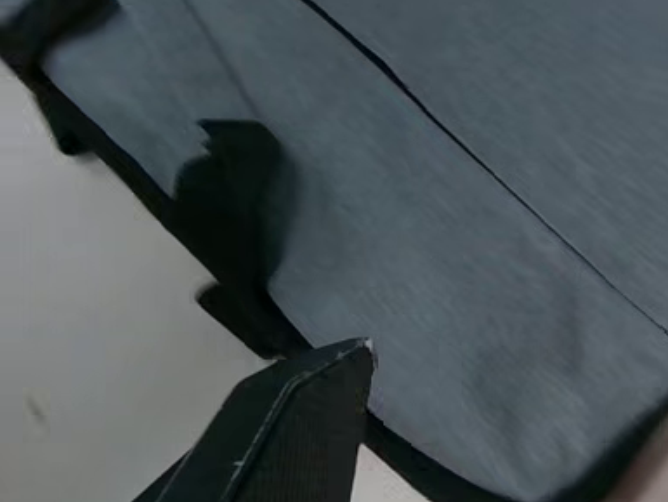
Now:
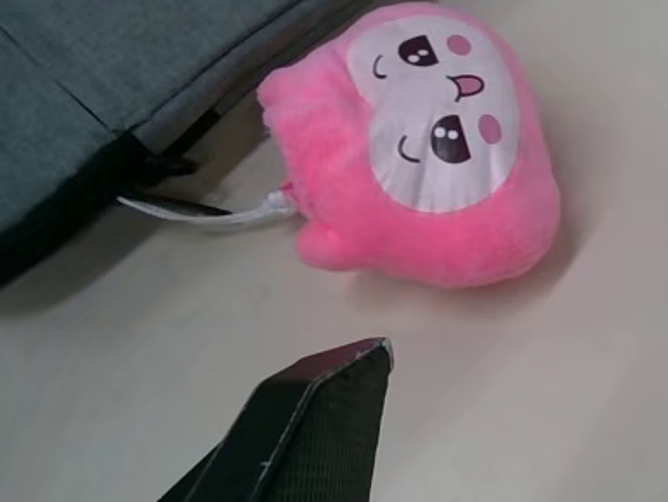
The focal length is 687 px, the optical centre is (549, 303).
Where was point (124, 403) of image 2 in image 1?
hidden
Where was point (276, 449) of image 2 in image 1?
on the gripper
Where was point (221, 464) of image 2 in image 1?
on the gripper
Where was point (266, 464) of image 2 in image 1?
on the gripper
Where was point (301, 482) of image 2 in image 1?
on the gripper
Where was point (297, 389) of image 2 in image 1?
on the gripper
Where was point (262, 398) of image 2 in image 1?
on the gripper
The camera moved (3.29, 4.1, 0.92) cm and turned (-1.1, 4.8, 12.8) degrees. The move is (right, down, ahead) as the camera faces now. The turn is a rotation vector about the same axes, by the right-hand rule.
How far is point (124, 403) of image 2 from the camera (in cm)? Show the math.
In image 1: hidden, so can't triangulate
Depth by eye ≈ 18.1 cm
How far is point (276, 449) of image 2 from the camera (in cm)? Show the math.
In image 1: it moves with the camera, so can't triangulate
Depth by eye ≈ 6.6 cm
